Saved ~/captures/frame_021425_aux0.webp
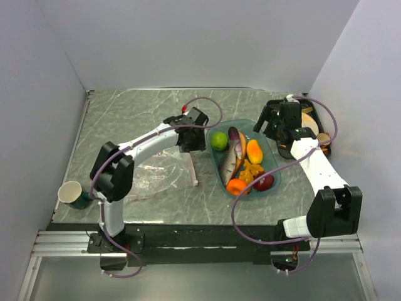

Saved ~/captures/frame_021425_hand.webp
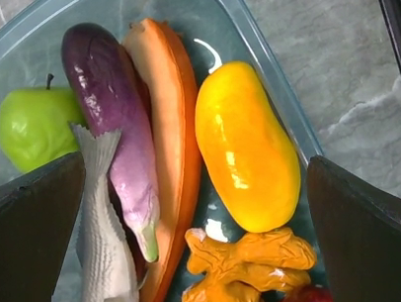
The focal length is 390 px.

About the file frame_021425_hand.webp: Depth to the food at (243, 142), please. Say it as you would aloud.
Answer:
Twenty-six centimetres
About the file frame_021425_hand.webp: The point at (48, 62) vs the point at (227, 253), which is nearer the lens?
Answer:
The point at (227, 253)
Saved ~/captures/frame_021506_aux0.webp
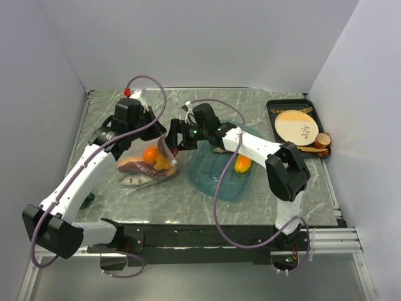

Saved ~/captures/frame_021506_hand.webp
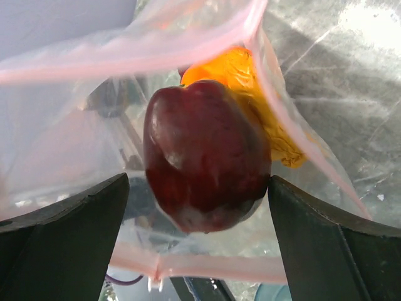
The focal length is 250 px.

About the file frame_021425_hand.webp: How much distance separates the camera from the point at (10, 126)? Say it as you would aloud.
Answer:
Twenty-eight centimetres
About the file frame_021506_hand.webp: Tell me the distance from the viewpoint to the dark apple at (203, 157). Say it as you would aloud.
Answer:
Twelve centimetres
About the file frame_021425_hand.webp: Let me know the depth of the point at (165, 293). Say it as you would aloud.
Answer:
Thirty-two centimetres
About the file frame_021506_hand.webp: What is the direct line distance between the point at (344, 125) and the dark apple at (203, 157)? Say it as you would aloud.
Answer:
Seventeen centimetres
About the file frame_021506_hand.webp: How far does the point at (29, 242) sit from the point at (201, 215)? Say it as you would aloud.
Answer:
Seven centimetres
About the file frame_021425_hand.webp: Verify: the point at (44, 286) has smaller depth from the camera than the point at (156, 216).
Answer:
Yes
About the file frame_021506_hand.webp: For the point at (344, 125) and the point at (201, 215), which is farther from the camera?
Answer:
The point at (344, 125)
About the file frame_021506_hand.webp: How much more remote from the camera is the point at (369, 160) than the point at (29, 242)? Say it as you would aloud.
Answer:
Fourteen centimetres
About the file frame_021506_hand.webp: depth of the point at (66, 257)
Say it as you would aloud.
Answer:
Nine centimetres
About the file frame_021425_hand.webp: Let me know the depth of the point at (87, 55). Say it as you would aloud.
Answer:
Twenty-six centimetres
